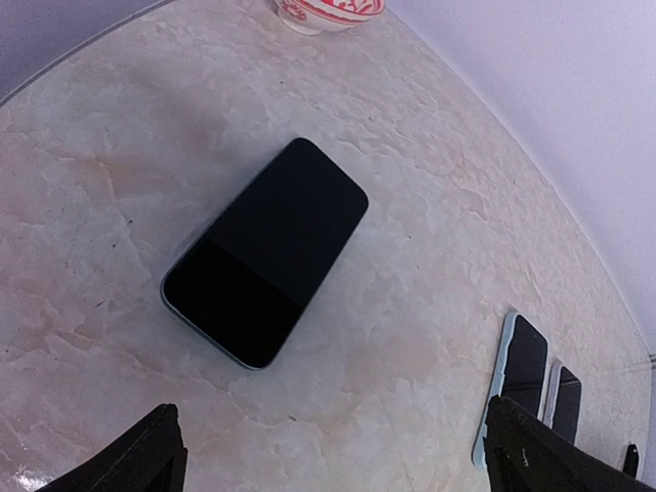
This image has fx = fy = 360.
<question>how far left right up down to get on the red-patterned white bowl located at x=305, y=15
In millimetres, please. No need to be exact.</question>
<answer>19 left, then 144 up</answer>
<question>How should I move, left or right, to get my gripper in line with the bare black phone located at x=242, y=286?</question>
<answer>left</answer>
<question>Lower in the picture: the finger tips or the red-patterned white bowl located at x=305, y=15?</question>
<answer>the finger tips</answer>
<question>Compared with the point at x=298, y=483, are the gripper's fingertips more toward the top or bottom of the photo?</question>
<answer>top</answer>
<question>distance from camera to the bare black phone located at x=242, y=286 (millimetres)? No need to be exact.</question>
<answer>186</answer>
